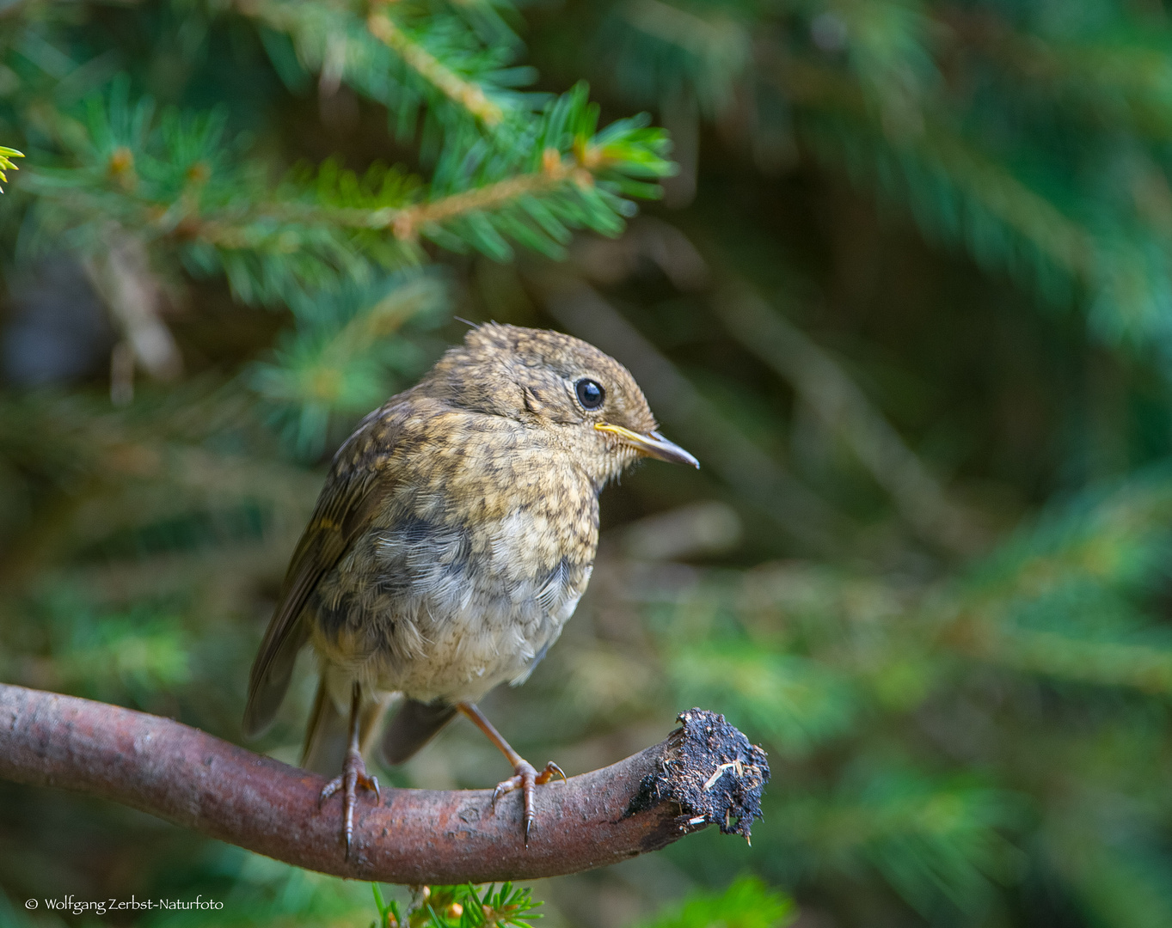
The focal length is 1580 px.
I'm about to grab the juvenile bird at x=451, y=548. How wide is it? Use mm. About 57 millimeters
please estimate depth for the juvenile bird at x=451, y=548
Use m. About 0.315 meters
